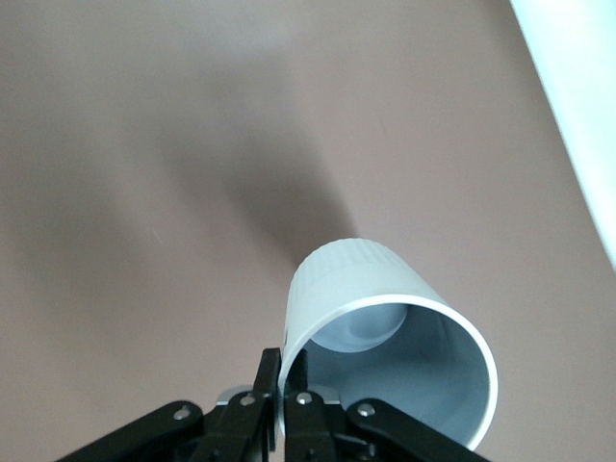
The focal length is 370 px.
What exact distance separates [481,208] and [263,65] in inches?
9.23

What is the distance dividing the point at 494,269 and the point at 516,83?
0.552 ft

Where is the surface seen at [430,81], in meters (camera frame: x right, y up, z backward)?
(0.108, 0.136, -0.333)

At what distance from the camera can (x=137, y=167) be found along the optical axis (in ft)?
1.094

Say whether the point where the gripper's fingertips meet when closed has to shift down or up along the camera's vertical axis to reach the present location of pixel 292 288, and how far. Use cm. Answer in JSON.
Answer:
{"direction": "up", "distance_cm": 3.0}

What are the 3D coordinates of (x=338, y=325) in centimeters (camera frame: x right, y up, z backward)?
(1.6, -5.3, -21.3)

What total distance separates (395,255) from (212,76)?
24.1 cm

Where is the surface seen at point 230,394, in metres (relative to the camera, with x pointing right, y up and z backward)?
(-0.027, -0.055, -0.127)

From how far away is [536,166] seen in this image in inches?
13.09

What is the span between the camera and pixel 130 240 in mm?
334

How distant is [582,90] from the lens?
1.076ft

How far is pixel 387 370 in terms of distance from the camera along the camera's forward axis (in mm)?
191

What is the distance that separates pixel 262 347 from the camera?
335 millimetres

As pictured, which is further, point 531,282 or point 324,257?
point 531,282

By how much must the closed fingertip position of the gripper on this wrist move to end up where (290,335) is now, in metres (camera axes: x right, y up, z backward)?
(0.003, 0.021, 0.022)

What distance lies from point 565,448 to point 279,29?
0.459 meters

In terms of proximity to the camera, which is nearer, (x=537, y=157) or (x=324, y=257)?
(x=324, y=257)

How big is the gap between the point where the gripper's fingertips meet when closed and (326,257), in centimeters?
5.5

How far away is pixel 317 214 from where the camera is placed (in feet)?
1.098

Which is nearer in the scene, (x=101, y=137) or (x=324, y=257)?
(x=324, y=257)

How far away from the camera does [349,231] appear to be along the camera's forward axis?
0.335 meters

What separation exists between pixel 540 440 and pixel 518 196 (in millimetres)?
223

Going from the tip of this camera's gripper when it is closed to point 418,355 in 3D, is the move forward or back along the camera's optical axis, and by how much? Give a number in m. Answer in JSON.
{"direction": "forward", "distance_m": 0.021}

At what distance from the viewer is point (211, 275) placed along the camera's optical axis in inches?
13.17

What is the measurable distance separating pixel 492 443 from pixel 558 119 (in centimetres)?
29.8
